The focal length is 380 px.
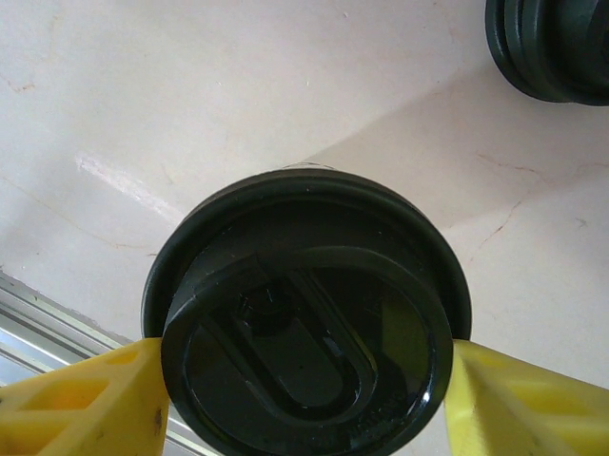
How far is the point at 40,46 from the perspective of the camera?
18.4cm

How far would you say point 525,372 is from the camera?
74 mm

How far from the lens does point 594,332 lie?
0.748ft

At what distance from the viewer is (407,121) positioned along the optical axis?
0.192 metres

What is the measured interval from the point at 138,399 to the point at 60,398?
15mm

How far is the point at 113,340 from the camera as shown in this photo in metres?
0.236

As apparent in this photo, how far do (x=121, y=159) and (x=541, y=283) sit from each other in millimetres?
250

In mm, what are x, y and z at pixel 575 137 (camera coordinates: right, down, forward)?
(142, -47, 193)

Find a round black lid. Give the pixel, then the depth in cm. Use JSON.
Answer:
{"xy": [304, 322], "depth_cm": 8.9}

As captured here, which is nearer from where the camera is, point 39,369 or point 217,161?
point 217,161

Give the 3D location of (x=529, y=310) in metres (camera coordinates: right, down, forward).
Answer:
(0.137, 0.050, 0.224)

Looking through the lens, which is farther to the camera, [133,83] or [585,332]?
[585,332]

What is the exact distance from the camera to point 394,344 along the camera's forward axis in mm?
91

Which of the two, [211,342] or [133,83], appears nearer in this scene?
[211,342]

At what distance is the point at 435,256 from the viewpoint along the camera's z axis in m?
0.100

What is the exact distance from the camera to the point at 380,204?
0.094 m

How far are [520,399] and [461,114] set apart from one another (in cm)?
15.9

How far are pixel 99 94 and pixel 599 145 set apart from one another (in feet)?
0.858
